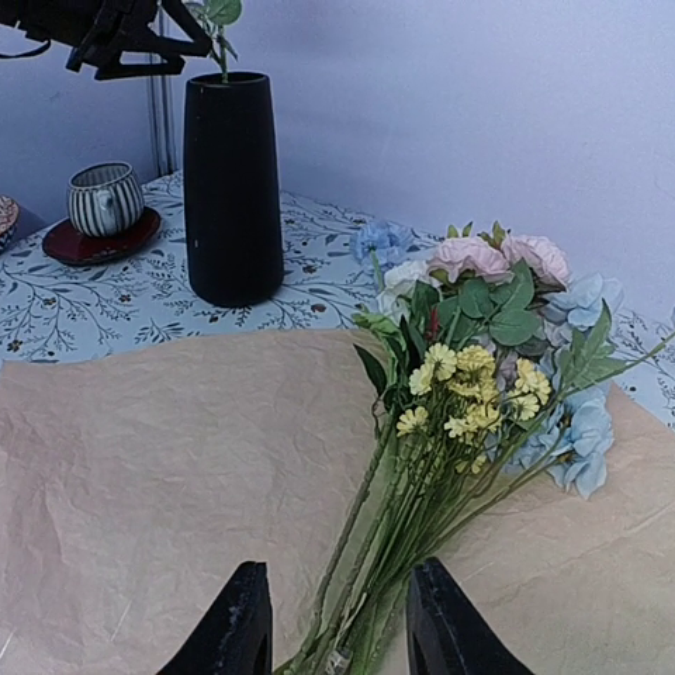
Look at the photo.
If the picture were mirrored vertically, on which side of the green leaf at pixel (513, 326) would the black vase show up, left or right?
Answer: left
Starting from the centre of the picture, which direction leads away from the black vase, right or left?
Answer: right
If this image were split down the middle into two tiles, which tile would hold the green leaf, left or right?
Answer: right
